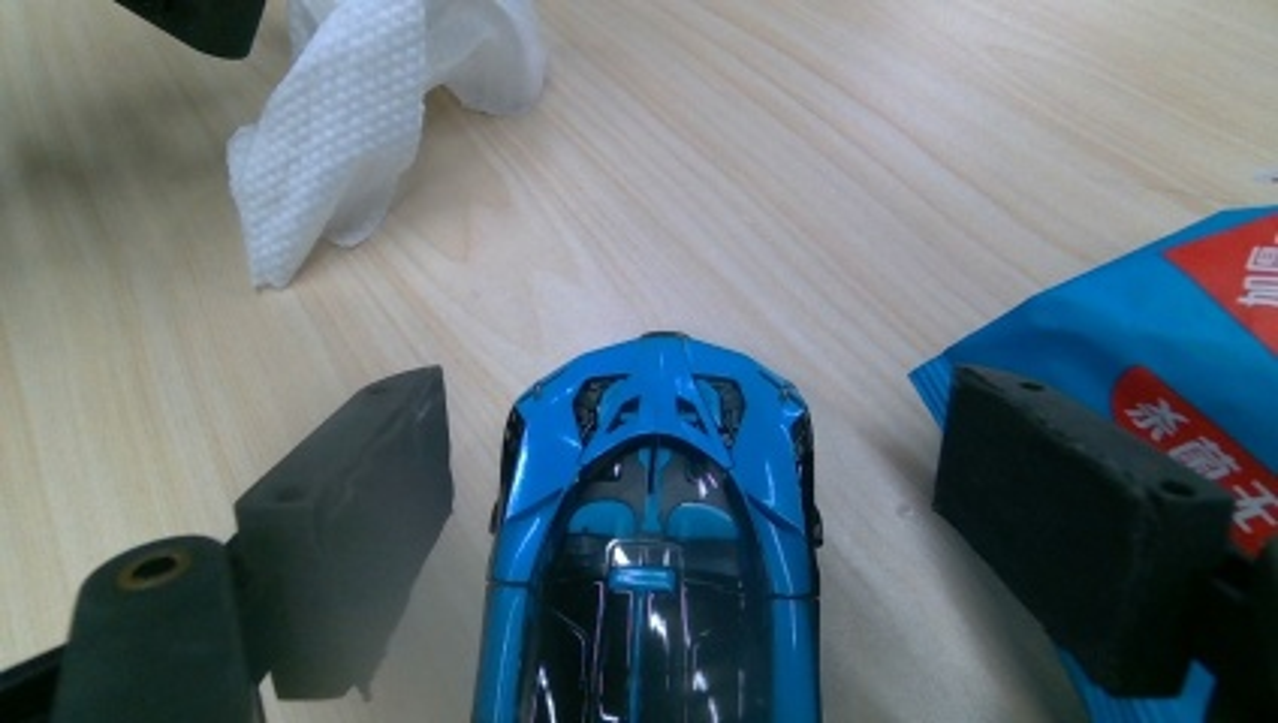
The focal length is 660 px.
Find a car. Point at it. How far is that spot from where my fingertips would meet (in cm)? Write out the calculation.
Where the fingertips would meet: at (689, 399), depth ≈ 11.2 cm
Car: at (655, 597), depth ≈ 11.7 cm
Ahead = object depth - fingertip depth = 11.7 - 11.2 = 0.5 cm
Right of the fingertips ≈ -0.6 cm
Down from the fingertips ≈ 3.6 cm
Distance = sqrt(ahead^2 + right^2 + down^2) = sqrt(0.5^2 + (-0.6)^2 + 3.6^2) = 3.7 cm
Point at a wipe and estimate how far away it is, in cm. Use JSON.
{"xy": [321, 158], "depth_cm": 18.6}
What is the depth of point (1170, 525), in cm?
6.2
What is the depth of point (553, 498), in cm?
13.5
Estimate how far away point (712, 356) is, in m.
0.154
